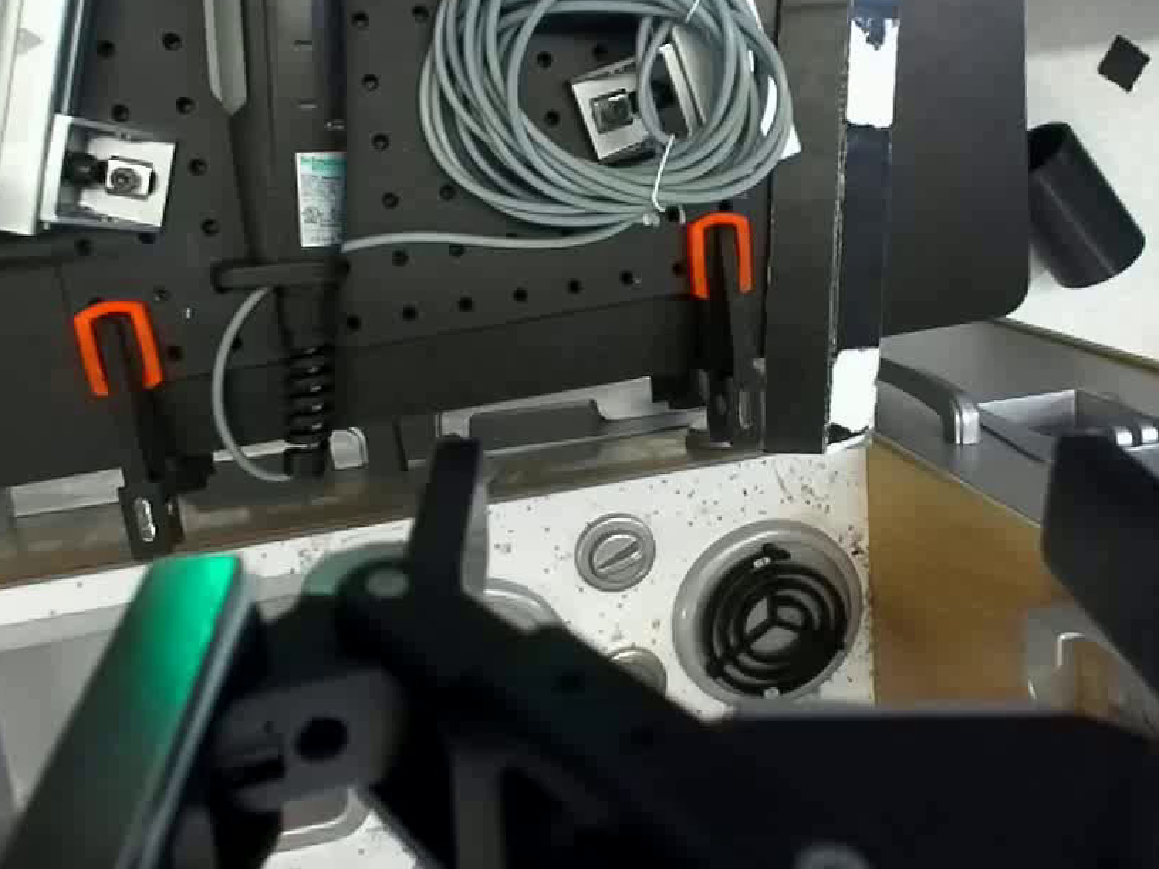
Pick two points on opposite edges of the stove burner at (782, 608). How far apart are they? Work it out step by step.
True span: about 12.9 cm
Opposite edges: (675, 620), (861, 600)
Span in pixels = sqrt((861 - 675)^2 + (620 - 600)^2) = 187 px
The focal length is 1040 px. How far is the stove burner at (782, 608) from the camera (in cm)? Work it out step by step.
Distance = focal length * true span / span in pixels = 1040 * 12.9 / 187 = 71.7 cm
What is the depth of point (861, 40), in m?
0.488
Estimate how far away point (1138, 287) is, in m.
1.392
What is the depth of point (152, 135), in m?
0.429
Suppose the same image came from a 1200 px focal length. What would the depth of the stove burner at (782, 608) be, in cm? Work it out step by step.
Distance = focal length * true span / span in pixels = 1200 * 12.9 / 187 = 82.8 cm
